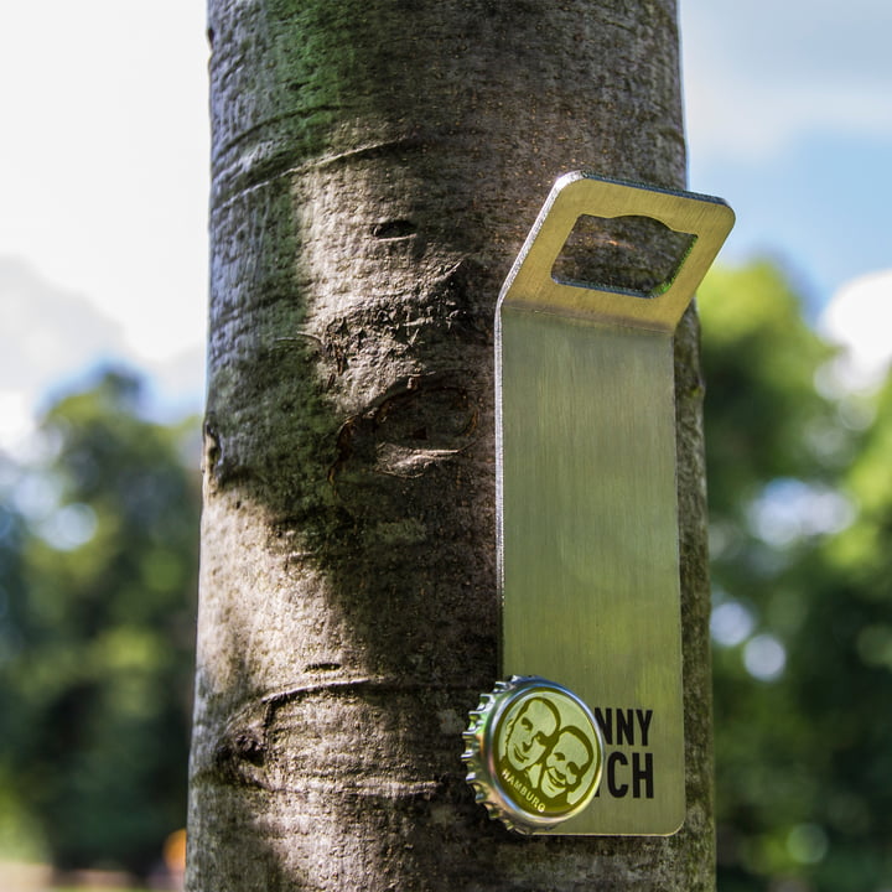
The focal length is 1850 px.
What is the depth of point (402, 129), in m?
0.406
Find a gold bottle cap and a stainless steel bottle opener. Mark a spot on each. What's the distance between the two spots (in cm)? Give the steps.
Gold bottle cap: at (533, 753), depth ≈ 36.6 cm
Stainless steel bottle opener: at (595, 509), depth ≈ 38.9 cm
Gap across the image ≈ 5.0 cm
Depth gap = 38.9 − 36.6 = 2.3 cm
Total distance = √(gap across the image² + depth gap²) = √(5.0² + 2.3²) = 5.5 cm
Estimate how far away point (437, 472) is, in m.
0.387
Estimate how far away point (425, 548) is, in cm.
38.3
